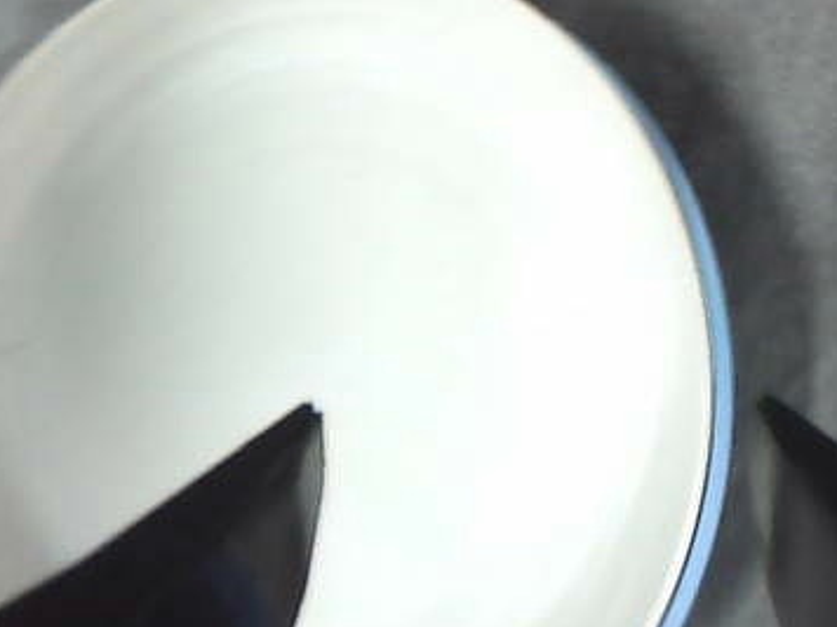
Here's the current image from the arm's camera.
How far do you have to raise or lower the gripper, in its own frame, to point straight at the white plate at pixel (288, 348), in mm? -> down by 61mm
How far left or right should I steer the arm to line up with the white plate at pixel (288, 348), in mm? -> left by 61mm
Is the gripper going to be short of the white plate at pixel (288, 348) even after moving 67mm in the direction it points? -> yes
